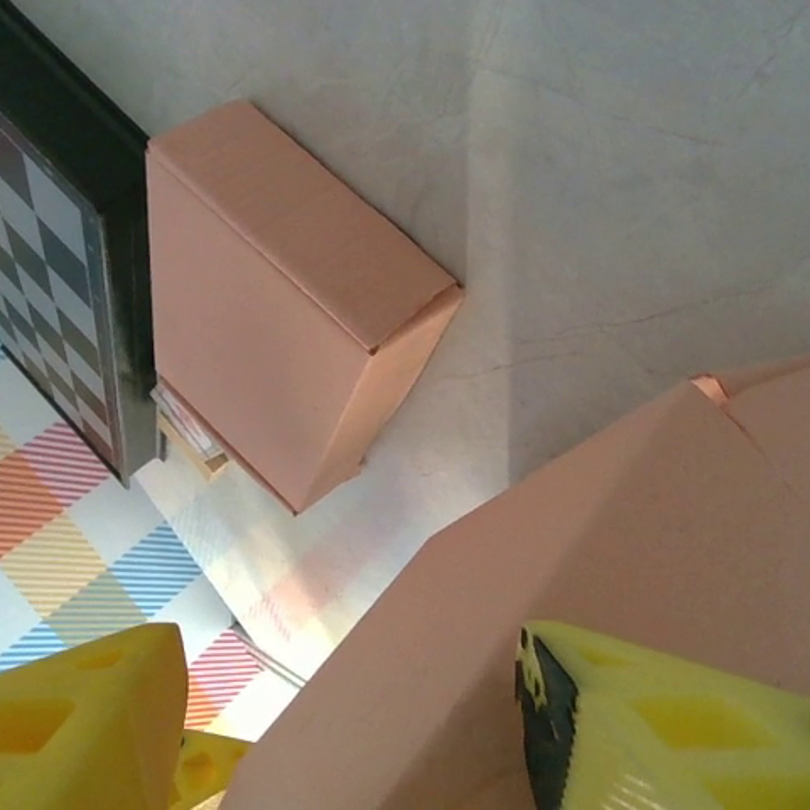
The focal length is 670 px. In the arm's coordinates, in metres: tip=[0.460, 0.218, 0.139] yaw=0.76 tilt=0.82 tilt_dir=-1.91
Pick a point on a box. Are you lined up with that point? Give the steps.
Box: pixel (302, 316)
Going straight down, the gripper lands at: (706, 278)
Gap right in the picture ~ -0.096 m
Gap up in the picture ~ -0.037 m
Picture right, in the arm's axes = (cos(yaw), sin(yaw)) = (cos(0.76), sin(0.76)) = (0.725, 0.689)
Picture up, in the arm's axes = (-sin(yaw), cos(yaw)) = (-0.689, 0.725)
Move = gap right * picture right + gap up * picture up = -0.096 * (0.725, 0.689) + (-0.037) * (-0.689, 0.725) = (-0.044, -0.093) m
New position = tip + move = (0.460, 0.218) + (-0.044, -0.093) = (0.416, 0.125) m
Length of the move = sqrt((-0.044)**2 + (-0.093)**2) = 0.103 m
Lined up (within 0.02 m)? 0.103 >= 0.02, so no
